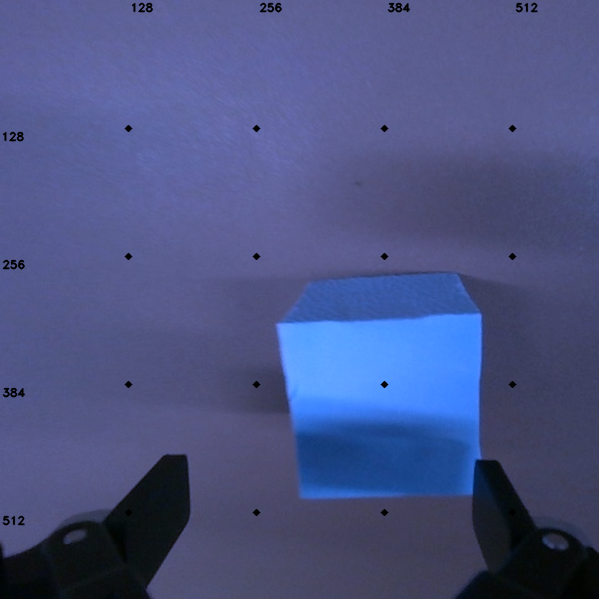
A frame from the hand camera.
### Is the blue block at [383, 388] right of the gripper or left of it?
Hmm, right.

